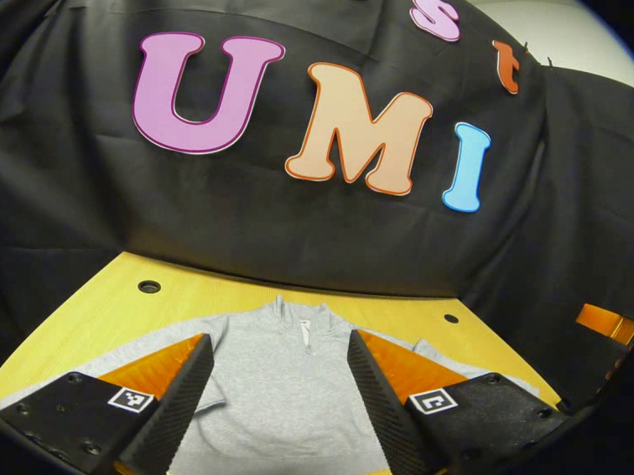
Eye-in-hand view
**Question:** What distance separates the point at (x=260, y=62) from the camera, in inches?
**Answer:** The depth is 16.9 in.

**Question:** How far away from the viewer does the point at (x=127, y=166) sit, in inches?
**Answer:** Its depth is about 19.1 in.

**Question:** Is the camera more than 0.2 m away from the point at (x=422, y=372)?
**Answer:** No

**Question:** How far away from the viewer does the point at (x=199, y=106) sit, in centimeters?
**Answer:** Roughly 45.7 cm.

